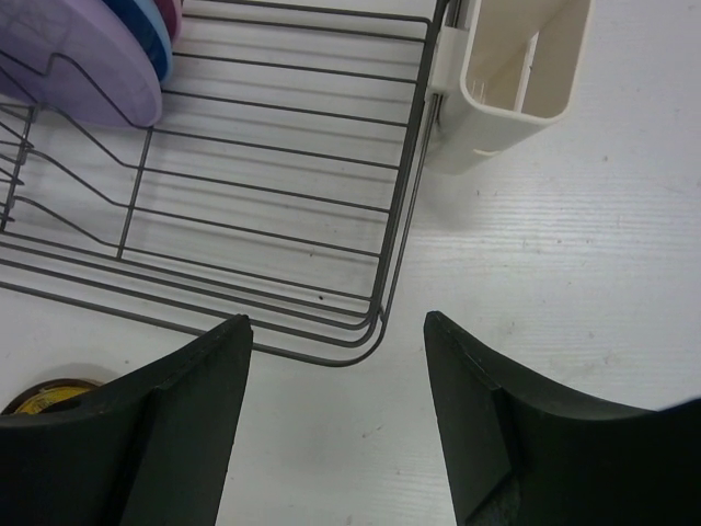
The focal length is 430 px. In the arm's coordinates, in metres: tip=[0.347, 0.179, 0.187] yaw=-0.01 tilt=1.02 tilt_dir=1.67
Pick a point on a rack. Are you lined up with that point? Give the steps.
Rack: pixel (261, 203)
Spot straight below the gripper: (384, 323)
Gap right in the image ≈ -0.090 m
Gap up in the image ≈ 0.090 m
Image right, in the arm's axes = (cos(yaw), sin(yaw)) = (cos(-0.01), sin(-0.01)) = (1.000, -0.010)
Image up, in the arm's axes = (-sin(yaw), cos(yaw)) = (0.010, 1.000)
Move = gap right × image right + gap up × image up = -0.090 × (1.000, -0.010) + 0.090 × (0.010, 1.000) = (-0.089, 0.091) m
Target = tip + move = (0.347, 0.179) + (-0.089, 0.091) = (0.258, 0.270) m
Length of the move = √((-0.089)² + 0.091²) = 0.127 m
Lined up (within 0.02 m)? 0.127 ≥ 0.02, so no
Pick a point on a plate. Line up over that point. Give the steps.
Plate: pixel (115, 92)
Spot straight below the gripper: (384, 323)
Gap right in the image ≈ -0.166 m
Gap up in the image ≈ 0.150 m
Image right, in the arm's axes = (cos(yaw), sin(yaw)) = (cos(-0.01), sin(-0.01)) = (1.000, -0.010)
Image up, in the arm's axes = (-sin(yaw), cos(yaw)) = (0.010, 1.000)
Move = gap right × image right + gap up × image up = -0.166 × (1.000, -0.010) + 0.150 × (0.010, 1.000) = (-0.165, 0.152) m
Target = tip + move = (0.347, 0.179) + (-0.165, 0.152) = (0.182, 0.331) m
Length of the move = √((-0.165)² + 0.152²) = 0.224 m
Lined up to begin with (within 0.02 m)? 0.224 ≥ 0.02, so no
